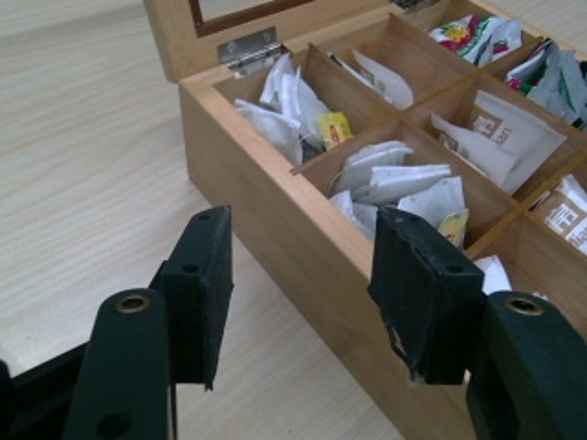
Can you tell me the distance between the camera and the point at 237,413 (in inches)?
7.15

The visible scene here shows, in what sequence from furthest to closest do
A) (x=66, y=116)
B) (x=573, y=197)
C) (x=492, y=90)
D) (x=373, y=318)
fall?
1. (x=66, y=116)
2. (x=492, y=90)
3. (x=573, y=197)
4. (x=373, y=318)

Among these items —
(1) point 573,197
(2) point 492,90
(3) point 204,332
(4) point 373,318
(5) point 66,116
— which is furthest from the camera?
(5) point 66,116

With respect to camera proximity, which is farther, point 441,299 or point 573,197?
point 573,197

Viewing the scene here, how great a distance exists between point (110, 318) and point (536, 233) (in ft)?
0.571

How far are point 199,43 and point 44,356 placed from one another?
17.1 centimetres

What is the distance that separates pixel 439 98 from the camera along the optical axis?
0.217 m

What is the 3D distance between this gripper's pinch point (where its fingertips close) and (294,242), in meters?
0.066

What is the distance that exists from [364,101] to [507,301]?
16.3 cm

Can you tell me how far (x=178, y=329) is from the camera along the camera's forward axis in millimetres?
75

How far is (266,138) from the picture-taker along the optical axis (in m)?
0.187

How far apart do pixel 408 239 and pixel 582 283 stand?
0.125m

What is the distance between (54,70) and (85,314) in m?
0.214

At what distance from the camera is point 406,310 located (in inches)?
3.49

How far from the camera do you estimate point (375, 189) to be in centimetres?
18.4

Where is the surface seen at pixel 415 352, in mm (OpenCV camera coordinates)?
(25, 27, 83)

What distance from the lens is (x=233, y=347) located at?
19.9 cm

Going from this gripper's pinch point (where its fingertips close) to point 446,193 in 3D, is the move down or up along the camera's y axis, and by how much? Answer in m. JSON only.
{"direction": "up", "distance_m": 0.020}

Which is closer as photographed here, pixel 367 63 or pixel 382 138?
pixel 382 138

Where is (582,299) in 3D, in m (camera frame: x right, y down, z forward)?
(0.121, 0.034, 0.173)

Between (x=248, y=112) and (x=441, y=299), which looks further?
(x=248, y=112)

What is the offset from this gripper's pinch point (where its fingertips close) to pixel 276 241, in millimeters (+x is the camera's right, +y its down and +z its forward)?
(-12, 3, 80)

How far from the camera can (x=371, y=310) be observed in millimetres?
155

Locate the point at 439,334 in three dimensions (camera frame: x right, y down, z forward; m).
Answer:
(0.028, 0.022, 0.079)

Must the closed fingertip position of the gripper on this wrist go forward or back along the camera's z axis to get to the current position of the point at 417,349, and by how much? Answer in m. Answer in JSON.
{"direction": "back", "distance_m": 0.031}

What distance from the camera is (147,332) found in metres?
0.062

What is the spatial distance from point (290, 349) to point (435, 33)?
0.771 ft
